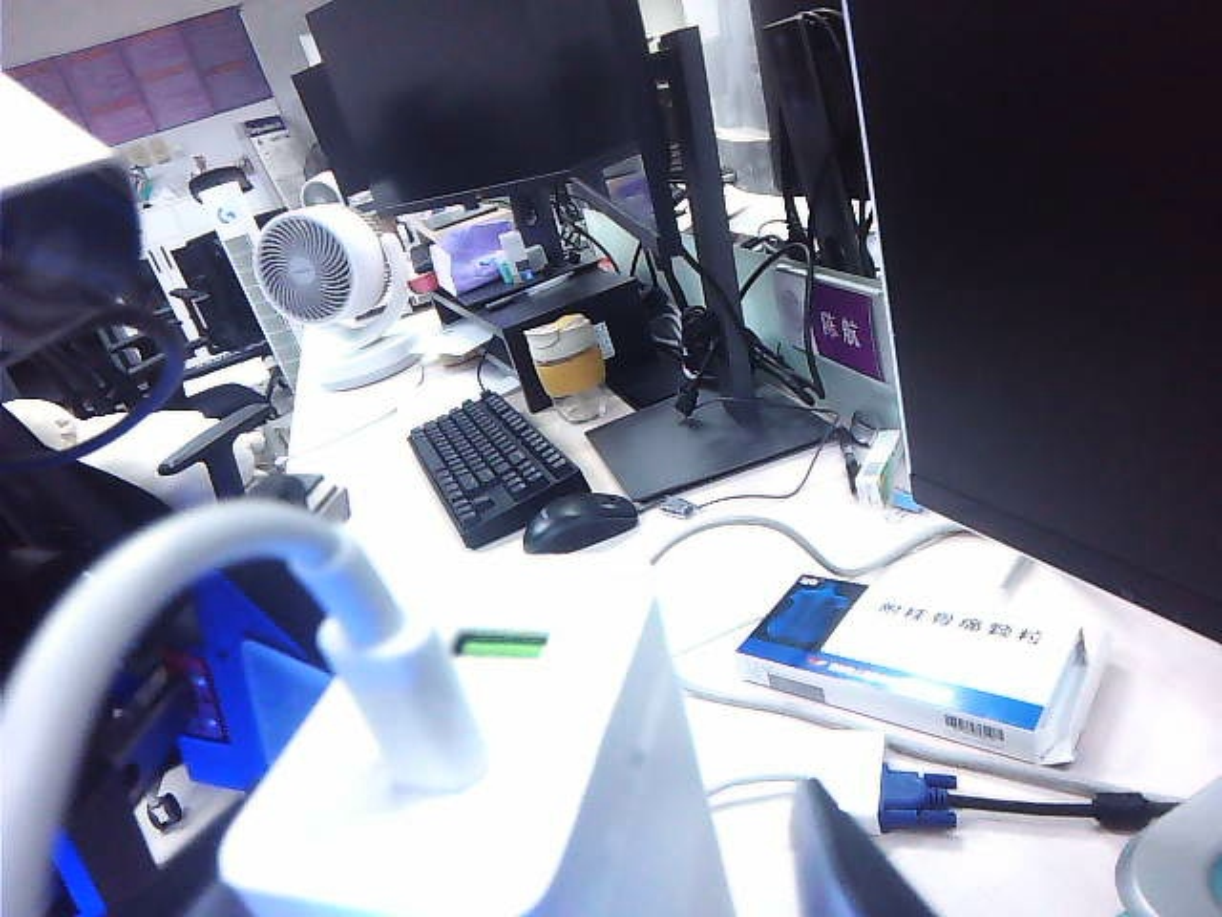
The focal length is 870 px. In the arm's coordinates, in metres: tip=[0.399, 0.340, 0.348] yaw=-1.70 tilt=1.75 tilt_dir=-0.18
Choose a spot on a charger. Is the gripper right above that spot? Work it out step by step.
Charger: pixel (514, 801)
Where the gripper would land: (540, 794)
Gap right in the picture ≈ 0.003 m
Gap up in the picture ≈ -0.014 m
Picture right, in the arm's axes = (cos(yaw), sin(yaw)) = (cos(-1.70), sin(-1.70)) = (-0.129, -0.992)
Picture up, in the arm's axes = (-sin(yaw), cos(yaw)) = (0.992, -0.129)
Move = gap right · picture right + gap up · picture up = 0.003 · (-0.129, -0.992) + (-0.014) · (0.992, -0.129) = (-0.014, -0.001) m
Goal = tip + move = (0.399, 0.340) + (-0.014, -0.001) = (0.385, 0.339) m
Distance to move = √((-0.014)² + (-0.001)²) = 0.014 m
Lined up (within 0.02 m)? 0.014 < 0.02, so yes
